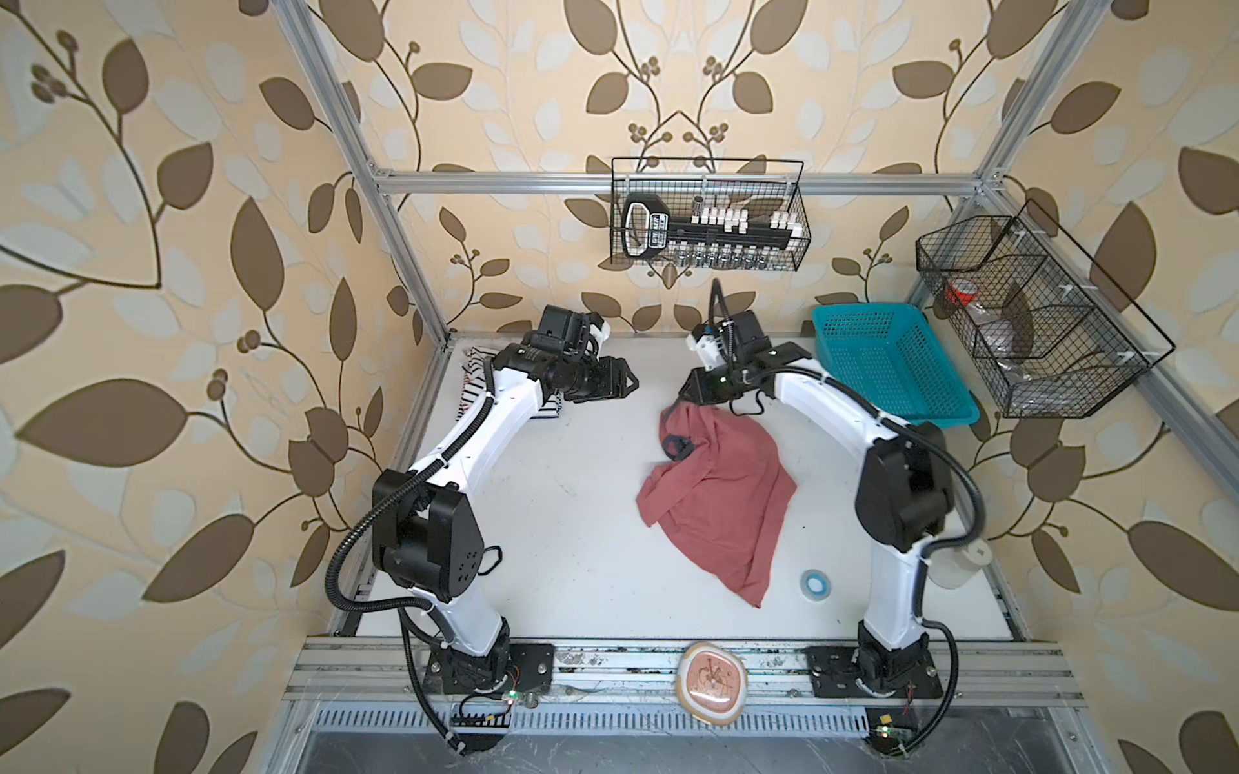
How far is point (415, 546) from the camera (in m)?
0.483
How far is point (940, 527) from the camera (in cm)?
55.9
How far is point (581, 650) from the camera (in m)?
0.785
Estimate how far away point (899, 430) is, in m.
0.533
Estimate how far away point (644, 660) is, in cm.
77.1
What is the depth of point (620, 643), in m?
0.784
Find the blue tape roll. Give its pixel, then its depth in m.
(815, 583), 0.843 m
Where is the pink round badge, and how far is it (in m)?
(712, 682), 0.719 m
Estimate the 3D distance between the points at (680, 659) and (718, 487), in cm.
29.7
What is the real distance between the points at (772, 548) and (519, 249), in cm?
81.7
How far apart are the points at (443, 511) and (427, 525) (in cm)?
7.7
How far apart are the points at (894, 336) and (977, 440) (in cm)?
31.6
